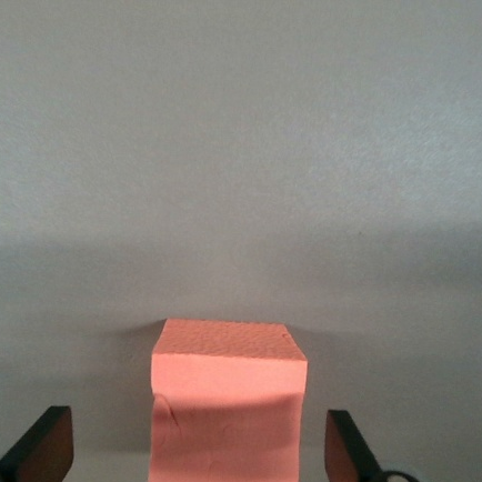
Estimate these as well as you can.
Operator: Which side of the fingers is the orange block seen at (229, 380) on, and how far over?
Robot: 1.1 centimetres to the right to line up with the orange block seen at (229, 380).
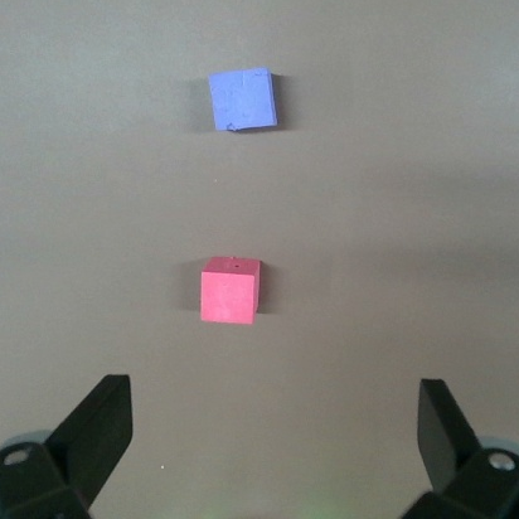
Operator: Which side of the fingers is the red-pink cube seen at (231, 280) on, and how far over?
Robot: 7.4 centimetres to the left to line up with the red-pink cube seen at (231, 280).
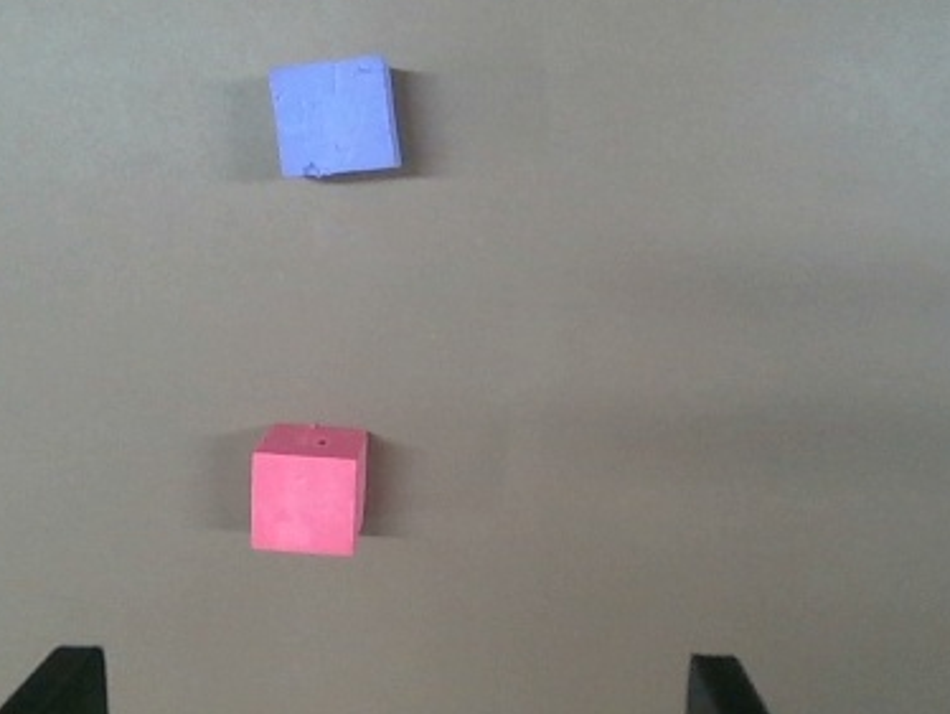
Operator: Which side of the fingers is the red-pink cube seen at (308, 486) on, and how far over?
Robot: 7.7 centimetres to the left to line up with the red-pink cube seen at (308, 486).
